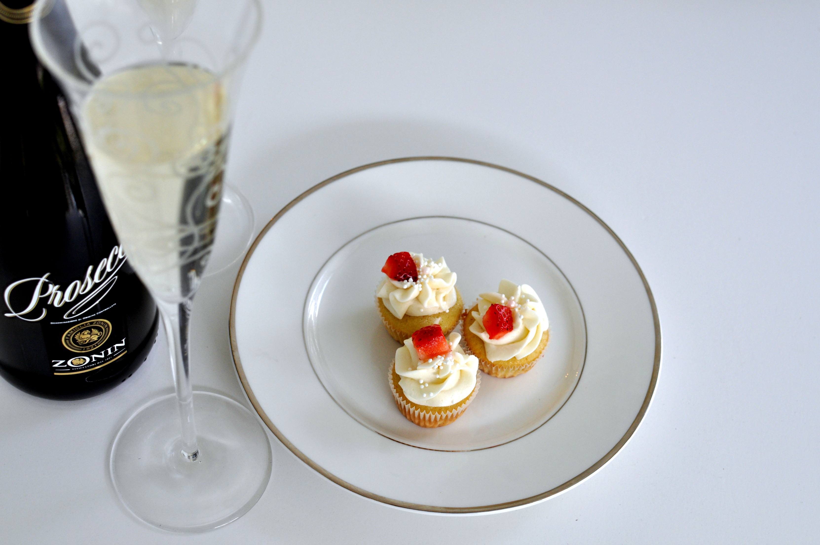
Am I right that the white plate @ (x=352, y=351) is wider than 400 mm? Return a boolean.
False

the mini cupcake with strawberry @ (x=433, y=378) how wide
4.4 cm.

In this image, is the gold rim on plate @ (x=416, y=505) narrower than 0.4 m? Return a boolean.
True

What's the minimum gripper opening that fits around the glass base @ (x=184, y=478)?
7.6 cm.

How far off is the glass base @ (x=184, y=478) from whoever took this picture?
49.1 cm.

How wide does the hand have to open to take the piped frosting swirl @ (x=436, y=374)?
3.9 cm.

